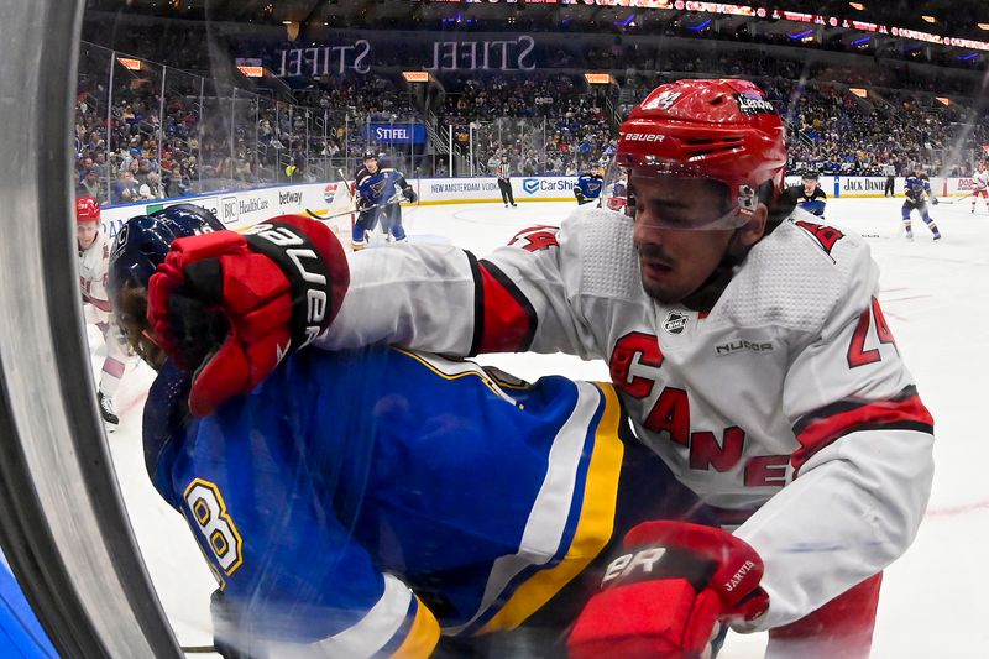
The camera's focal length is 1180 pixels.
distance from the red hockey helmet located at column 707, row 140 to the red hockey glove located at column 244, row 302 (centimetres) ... 81
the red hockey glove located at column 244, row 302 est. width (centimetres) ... 20
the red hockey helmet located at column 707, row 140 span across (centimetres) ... 24
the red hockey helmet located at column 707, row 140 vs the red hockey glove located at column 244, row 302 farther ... red hockey helmet
